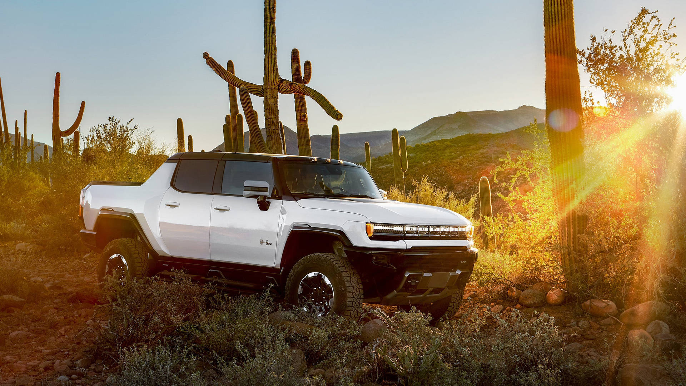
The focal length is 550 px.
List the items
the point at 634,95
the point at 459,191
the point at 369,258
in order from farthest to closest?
the point at 459,191, the point at 634,95, the point at 369,258

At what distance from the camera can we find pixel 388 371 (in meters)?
4.40

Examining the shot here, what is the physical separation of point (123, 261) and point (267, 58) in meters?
8.58

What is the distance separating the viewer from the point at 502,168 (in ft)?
41.5

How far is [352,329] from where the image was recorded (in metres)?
5.15

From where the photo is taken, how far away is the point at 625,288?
670 centimetres

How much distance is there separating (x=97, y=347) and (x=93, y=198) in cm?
319

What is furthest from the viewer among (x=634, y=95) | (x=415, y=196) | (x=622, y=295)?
(x=415, y=196)

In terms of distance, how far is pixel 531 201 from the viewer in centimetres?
1024

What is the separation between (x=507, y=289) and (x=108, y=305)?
17.6ft

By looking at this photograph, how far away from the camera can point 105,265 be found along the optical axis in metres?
7.62

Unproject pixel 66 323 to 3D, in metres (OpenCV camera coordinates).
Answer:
(-3.33, 1.57, 6.61)

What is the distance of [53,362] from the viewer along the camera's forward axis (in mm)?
5086

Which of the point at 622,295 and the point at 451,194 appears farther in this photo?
the point at 451,194

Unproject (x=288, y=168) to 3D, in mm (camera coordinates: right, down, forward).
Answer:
(-661, -297, 6660)

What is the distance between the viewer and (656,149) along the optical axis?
744 centimetres

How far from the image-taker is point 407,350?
4.26 m

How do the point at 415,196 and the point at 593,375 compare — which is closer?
the point at 593,375

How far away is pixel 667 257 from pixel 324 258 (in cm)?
411

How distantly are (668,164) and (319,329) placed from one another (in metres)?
5.12

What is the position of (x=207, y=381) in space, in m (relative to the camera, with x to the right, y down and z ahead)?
(-1.04, 1.44, 4.20)

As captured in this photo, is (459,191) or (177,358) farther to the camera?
(459,191)

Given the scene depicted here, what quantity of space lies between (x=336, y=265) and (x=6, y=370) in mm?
3102
